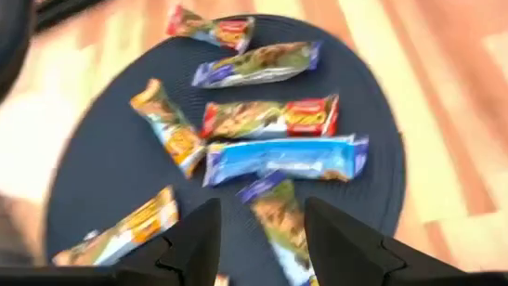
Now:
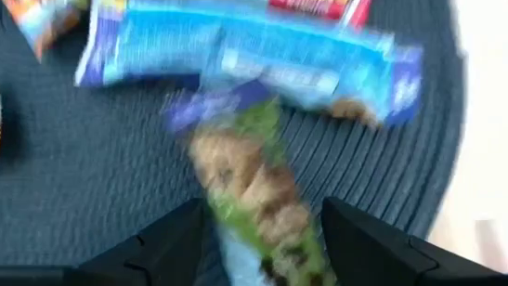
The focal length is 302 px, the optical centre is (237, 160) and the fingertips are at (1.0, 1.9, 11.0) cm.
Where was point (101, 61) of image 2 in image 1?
[214, 174]
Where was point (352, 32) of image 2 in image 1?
[328, 137]
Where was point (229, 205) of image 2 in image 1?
[275, 230]
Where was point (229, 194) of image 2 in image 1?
[274, 225]
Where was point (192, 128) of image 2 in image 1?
[253, 198]
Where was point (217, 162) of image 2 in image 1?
[266, 212]
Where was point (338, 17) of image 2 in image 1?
[320, 131]
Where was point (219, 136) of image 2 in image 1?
[265, 200]
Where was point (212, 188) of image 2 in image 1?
[265, 223]
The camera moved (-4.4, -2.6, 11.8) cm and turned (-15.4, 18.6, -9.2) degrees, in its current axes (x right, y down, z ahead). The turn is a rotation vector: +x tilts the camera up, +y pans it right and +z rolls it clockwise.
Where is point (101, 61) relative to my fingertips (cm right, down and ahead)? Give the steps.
In image 1: (214, 174)
Lens distortion: small, but there's too little parallax to triangulate reliably
Estimated depth ≈ 12.0 cm
Right of the camera = (x − centre x) × depth / focal length = (101 − 237) × 12.0 / 302 = -5.4 cm
Down from the camera = (y − centre y) × depth / focal length = (61 − 160) × 12.0 / 302 = -3.9 cm
From the fingertips = (right, down, depth) − fingertips = (-5.4, -3.9, 12.0) − (1.0, 1.9, 11.0) = (-6.4, -5.8, 1.0) cm
Between the fingers? no
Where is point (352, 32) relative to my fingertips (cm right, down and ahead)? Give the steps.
In image 1: (328, 137)
Lens distortion: small
With the camera's turn undone = (328, 137) rotated by (15.4, -18.6, 9.2) degrees = (238, 62)
Shift in x = 238 − 352 = -114 px
Pixels from centre = 238 − 237 = 1 px
Depth = (focal length × move right − pixels from centre × move ahead) / shift = (302 × (-4.4) − 1 × 11.8) / (-114) = (-1328.8 − 11.8) / (-114) = -1340.6 / (-114) = 11.8 cm
Right of the camera = (x − centre x) × depth / focal length = (352 − 237) × 11.8 / 302 = 4.5 cm
Down from the camera = (y − centre y) × depth / focal length = (32 − 160) × 11.8 / 302 = -5.0 cm
From the fingertips = (right, down, depth) − fingertips = (4.5, -5.0, 11.8) − (1.0, 1.9, 11.0) = (3.5, -6.9, 0.8) cm
Between the fingers? no
